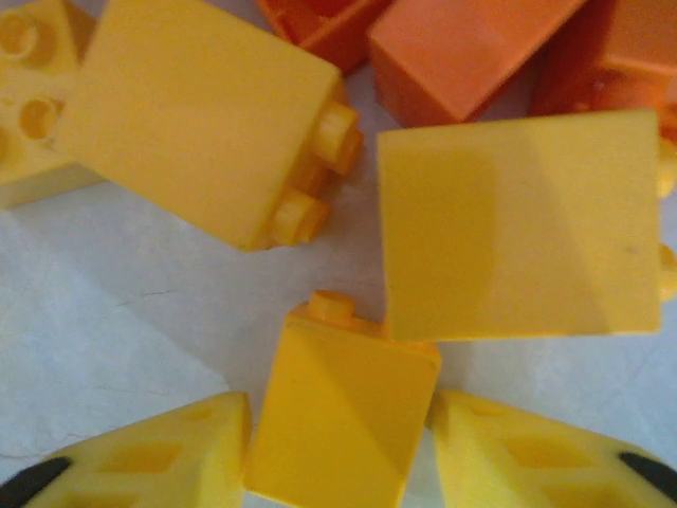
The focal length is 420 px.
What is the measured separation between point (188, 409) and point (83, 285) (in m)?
0.046

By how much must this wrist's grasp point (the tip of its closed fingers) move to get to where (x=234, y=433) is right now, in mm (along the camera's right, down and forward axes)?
(-21, 0, -12)

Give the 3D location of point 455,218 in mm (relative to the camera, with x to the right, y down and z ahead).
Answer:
(18, -5, 60)

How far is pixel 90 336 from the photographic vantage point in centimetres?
10.3

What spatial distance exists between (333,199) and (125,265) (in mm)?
54

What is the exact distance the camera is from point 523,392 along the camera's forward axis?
0.299 feet

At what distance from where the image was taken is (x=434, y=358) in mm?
76

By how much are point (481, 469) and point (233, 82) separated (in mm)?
71

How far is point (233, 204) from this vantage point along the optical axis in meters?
0.064

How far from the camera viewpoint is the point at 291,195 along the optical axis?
0.219 feet

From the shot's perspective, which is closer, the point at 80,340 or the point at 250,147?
the point at 250,147

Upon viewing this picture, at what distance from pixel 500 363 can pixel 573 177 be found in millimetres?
48

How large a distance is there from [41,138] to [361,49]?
0.211 feet

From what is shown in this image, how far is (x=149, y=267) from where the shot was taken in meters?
0.100

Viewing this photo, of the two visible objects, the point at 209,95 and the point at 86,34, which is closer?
the point at 209,95

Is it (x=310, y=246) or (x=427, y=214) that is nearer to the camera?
(x=427, y=214)

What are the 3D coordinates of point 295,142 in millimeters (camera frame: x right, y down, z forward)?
(-6, -17, 62)

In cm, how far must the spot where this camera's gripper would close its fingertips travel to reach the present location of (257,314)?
2.9

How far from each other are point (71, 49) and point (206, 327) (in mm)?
63

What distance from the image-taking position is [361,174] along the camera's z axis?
93 millimetres

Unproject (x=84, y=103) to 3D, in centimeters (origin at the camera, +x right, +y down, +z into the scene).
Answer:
(-4.0, -2.5, 6.6)

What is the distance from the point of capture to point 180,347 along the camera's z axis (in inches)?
3.96

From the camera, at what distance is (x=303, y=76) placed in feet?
0.203

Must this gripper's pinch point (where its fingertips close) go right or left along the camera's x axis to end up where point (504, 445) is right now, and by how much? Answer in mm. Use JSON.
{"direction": "right", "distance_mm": 26}
